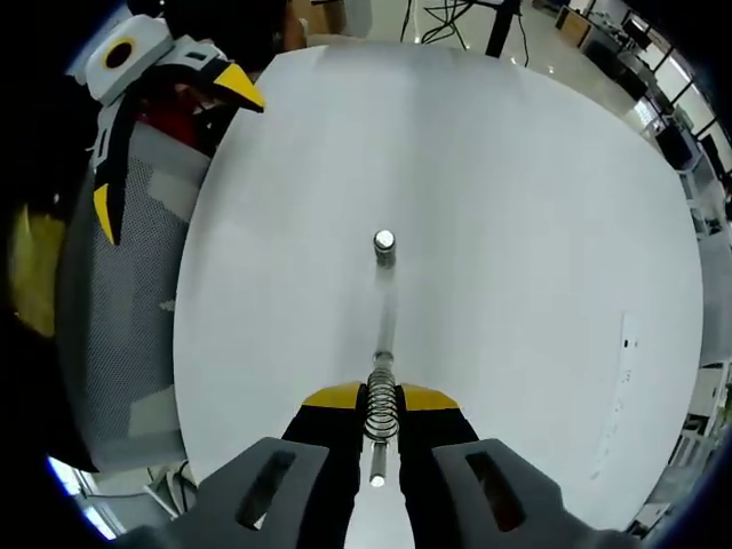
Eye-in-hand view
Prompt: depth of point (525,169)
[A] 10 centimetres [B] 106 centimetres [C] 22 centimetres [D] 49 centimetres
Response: [C] 22 centimetres

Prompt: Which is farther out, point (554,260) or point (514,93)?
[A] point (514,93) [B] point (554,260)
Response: [A] point (514,93)

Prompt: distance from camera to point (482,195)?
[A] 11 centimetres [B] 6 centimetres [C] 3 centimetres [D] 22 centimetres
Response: [D] 22 centimetres

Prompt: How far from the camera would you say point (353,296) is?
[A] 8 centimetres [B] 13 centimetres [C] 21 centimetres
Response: [C] 21 centimetres

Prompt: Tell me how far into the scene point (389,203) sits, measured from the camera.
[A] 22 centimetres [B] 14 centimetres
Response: [A] 22 centimetres

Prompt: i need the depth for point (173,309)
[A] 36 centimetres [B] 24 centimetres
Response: [B] 24 centimetres

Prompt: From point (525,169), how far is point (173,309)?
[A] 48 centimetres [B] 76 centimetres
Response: [A] 48 centimetres

